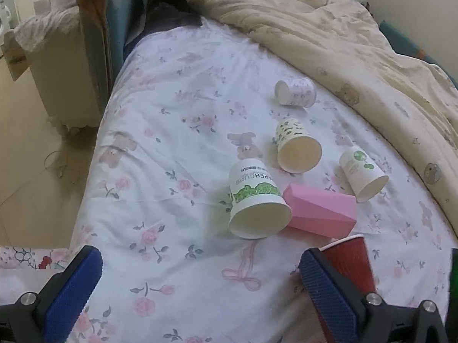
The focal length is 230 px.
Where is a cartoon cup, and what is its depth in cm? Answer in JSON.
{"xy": [259, 213], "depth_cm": 24.3}
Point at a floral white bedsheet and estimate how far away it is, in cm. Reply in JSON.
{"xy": [197, 327], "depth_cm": 20.3}
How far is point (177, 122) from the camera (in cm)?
36.8
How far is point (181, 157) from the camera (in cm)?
33.0
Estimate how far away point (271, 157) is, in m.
0.36
